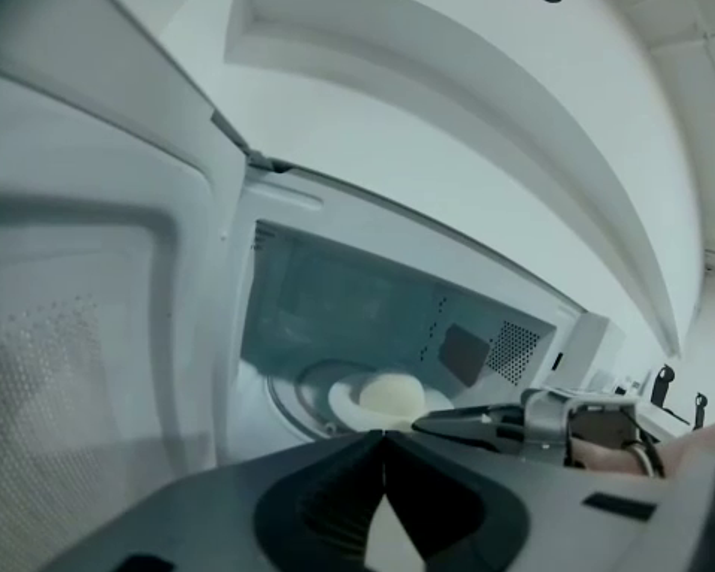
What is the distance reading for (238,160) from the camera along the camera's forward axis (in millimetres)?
94

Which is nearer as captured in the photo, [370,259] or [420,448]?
[420,448]

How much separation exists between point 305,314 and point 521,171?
65.7cm

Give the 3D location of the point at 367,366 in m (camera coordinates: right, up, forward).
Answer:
(0.017, -0.143, 0.381)

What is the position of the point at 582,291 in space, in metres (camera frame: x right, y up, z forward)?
(0.840, 0.010, 0.608)

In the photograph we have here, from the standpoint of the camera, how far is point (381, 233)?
0.445 ft

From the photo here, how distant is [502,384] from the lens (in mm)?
221

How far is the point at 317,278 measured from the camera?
1.287 feet

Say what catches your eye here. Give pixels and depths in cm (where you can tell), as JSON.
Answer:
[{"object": "food", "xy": [393, 395], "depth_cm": 22.7}, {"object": "glass turntable", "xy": [302, 395]}]

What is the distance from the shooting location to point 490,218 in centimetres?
50.3

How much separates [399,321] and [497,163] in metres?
0.48

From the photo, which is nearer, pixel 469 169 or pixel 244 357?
pixel 244 357

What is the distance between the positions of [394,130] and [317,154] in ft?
0.56

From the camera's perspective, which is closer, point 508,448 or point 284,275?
point 508,448

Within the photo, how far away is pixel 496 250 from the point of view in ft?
0.48

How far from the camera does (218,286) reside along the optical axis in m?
0.11

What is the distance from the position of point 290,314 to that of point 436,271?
0.30 metres

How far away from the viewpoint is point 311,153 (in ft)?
1.39
